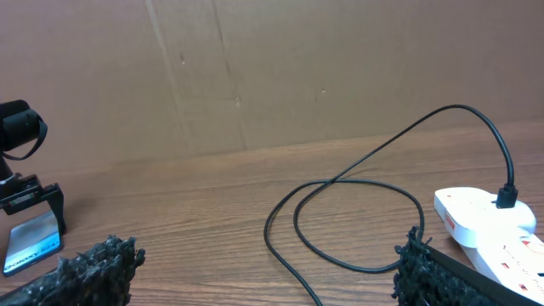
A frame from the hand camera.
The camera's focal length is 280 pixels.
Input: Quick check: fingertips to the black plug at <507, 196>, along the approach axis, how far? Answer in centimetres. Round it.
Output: Approx. 15 cm
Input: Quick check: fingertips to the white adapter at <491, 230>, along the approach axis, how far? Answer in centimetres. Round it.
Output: Approx. 14 cm
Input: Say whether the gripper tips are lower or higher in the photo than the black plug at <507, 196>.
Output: Lower
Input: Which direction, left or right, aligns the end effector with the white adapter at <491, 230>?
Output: Right
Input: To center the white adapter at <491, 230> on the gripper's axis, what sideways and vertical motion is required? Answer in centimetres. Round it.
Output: Right 21 cm and down 11 cm
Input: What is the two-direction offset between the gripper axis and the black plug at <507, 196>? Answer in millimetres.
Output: Right 227 mm and down 77 mm
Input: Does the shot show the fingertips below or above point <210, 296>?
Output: Above
